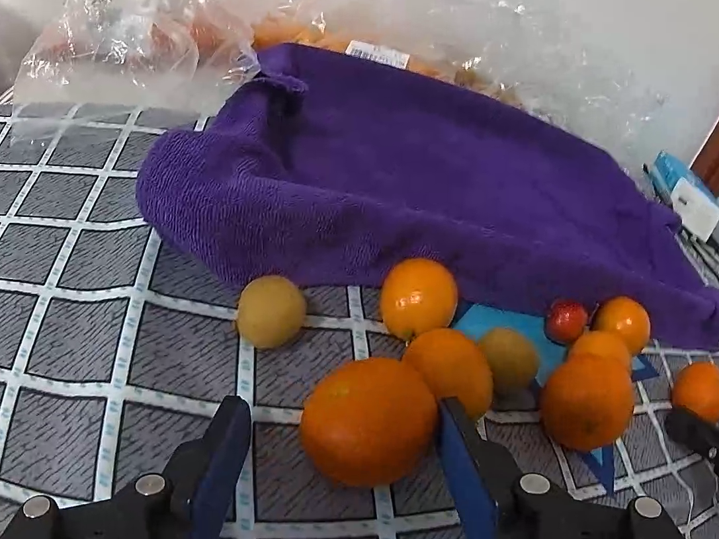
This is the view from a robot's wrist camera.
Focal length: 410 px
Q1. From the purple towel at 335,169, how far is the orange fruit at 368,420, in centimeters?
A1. Straight line: 15.8 cm.

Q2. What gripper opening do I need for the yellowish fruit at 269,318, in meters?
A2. Looks like 0.023 m.

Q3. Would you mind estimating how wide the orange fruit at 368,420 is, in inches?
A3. 1.5 in wide.

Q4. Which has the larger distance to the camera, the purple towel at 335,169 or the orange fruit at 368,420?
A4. The purple towel is further.

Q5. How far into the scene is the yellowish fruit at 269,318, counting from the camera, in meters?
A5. Looks like 0.133 m.

